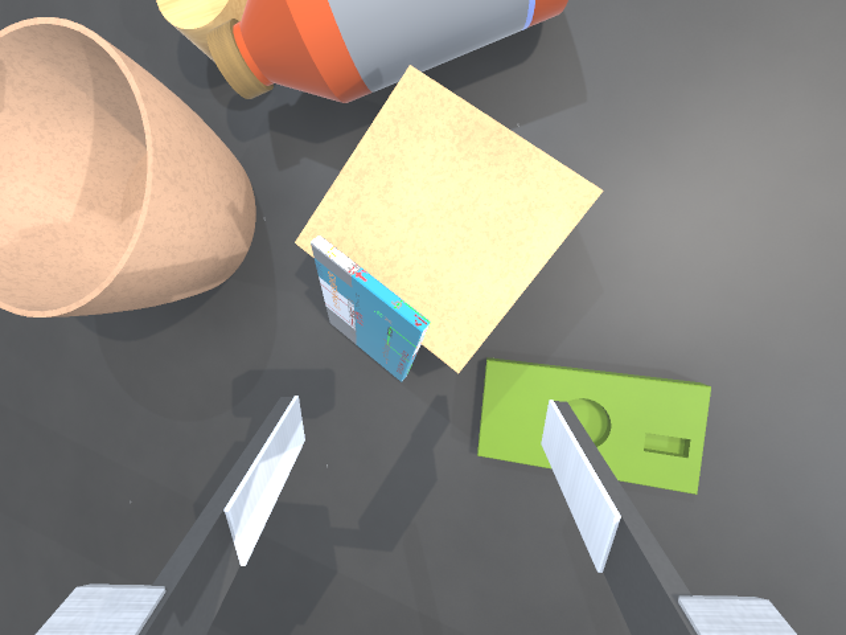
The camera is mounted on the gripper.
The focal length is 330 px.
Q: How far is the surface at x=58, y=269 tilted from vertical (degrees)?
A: 9°
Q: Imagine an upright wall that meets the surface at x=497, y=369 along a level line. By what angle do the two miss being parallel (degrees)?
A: 89°
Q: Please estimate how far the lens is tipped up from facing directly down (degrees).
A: 12°
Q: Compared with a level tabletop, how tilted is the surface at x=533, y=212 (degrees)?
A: 0°
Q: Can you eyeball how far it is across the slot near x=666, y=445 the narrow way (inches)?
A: 0.4 inches
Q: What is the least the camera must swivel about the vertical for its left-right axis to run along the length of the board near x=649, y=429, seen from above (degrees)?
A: 5°
